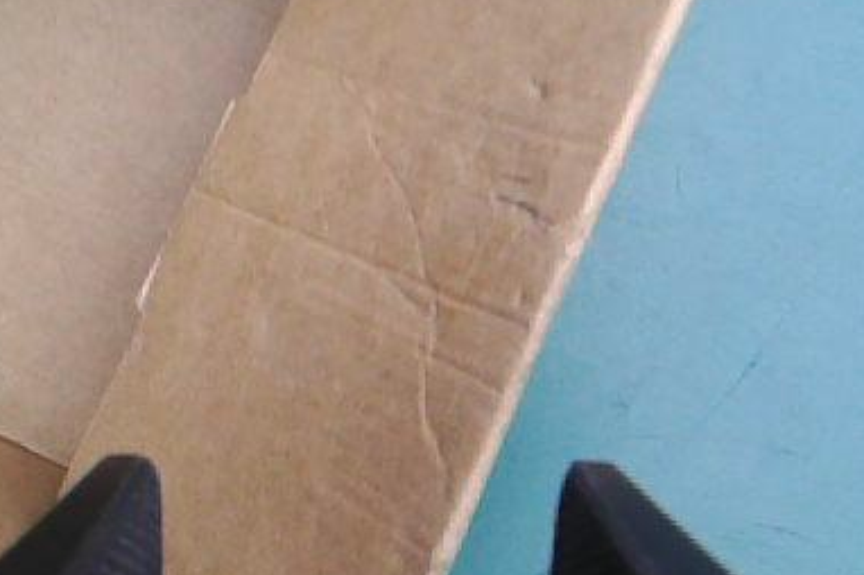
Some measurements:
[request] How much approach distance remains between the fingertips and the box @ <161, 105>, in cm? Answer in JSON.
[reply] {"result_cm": 21.1}
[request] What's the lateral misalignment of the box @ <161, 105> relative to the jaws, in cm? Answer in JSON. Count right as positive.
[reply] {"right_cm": -5.4}
